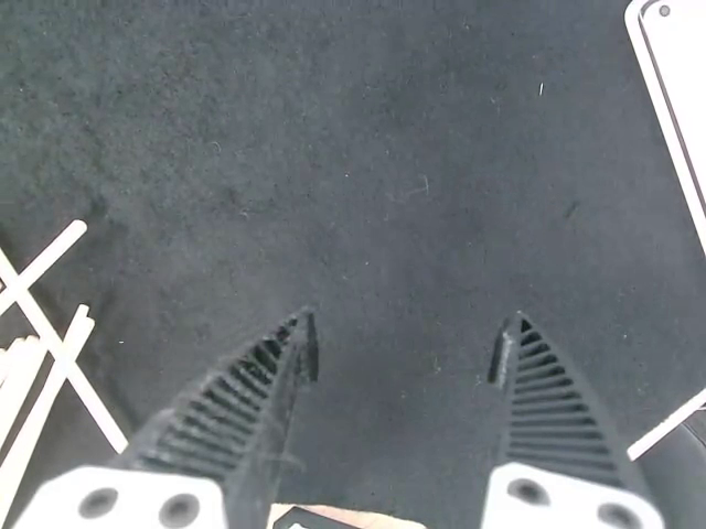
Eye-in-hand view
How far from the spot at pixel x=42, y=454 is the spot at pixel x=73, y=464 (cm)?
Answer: ~1.5 cm.
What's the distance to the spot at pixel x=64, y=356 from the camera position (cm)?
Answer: ~21.8 cm.
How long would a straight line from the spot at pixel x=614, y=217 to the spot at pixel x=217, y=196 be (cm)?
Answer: ~17.5 cm.
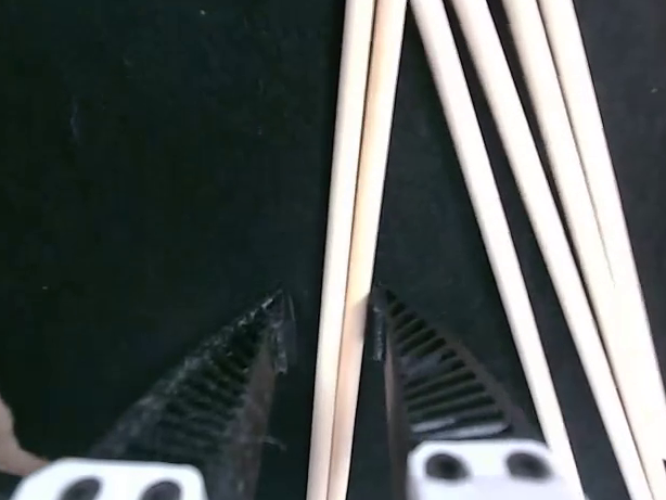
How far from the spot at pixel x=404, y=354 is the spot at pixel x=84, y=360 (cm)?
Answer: ~7.9 cm.
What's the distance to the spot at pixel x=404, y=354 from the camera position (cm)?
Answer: ~10.2 cm.
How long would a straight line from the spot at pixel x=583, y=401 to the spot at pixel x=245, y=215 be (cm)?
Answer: ~10.6 cm.
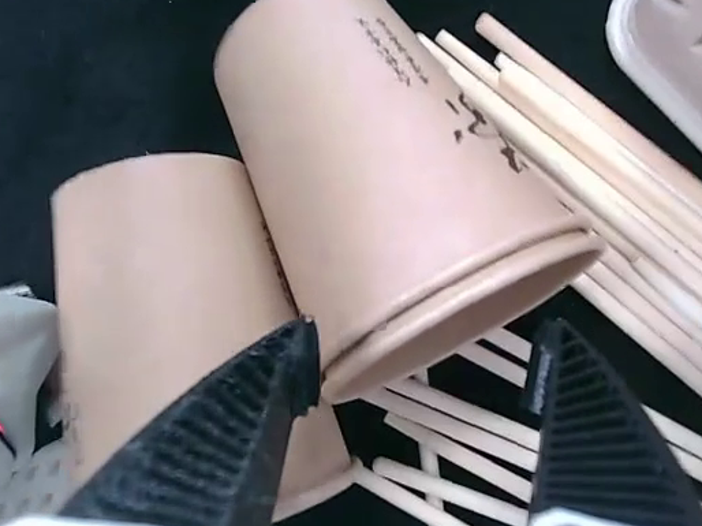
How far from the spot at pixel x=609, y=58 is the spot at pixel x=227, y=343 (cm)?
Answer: ~13.8 cm.
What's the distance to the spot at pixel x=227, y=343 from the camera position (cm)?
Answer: ~14.5 cm.
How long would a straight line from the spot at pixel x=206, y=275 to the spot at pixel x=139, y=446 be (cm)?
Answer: ~5.9 cm.
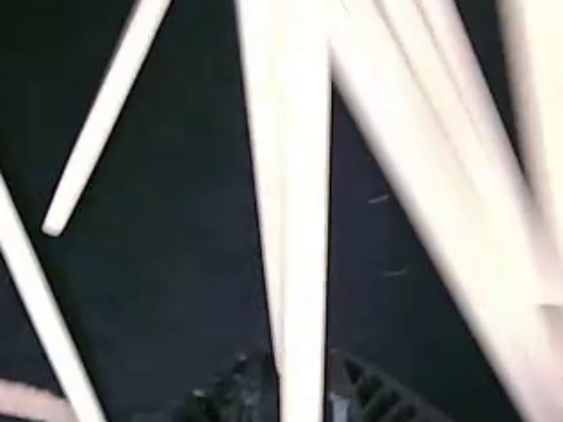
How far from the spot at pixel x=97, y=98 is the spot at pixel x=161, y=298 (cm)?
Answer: ~5.0 cm.
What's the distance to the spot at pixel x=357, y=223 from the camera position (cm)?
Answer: ~19.9 cm.
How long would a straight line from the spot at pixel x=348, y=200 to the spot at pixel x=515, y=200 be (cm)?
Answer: ~4.2 cm.
